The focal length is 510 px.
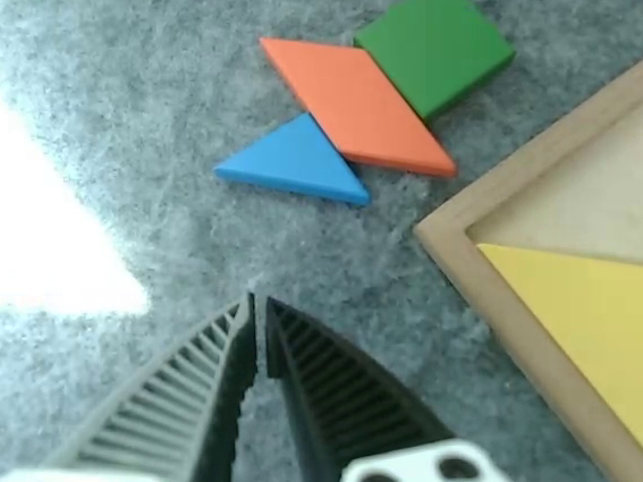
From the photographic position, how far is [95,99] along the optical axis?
15.1 centimetres

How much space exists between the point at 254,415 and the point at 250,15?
11.7cm

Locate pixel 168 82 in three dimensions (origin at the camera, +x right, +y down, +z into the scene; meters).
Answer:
(-0.046, -0.047, 0.152)

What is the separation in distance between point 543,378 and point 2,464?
0.455 feet

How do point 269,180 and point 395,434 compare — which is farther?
point 269,180

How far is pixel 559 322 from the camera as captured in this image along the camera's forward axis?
0.442 ft

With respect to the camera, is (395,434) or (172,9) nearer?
(395,434)

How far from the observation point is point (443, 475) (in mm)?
77

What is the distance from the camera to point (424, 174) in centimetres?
14.6

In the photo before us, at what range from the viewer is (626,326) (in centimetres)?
13.5

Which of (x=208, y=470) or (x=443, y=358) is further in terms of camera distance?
(x=443, y=358)

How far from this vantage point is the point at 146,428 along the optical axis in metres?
0.084

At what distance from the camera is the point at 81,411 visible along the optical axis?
13.3cm

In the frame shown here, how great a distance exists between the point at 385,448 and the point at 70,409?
3.62 inches

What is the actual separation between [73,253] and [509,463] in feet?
0.417

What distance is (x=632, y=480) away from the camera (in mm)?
126

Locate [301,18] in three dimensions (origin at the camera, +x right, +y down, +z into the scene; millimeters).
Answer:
(-6, -68, 157)

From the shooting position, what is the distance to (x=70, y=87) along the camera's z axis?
0.152 m

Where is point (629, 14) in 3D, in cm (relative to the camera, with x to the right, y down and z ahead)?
(9.2, -6.7, 15.5)

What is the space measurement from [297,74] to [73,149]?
0.225 feet

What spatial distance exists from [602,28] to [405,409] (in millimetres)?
132
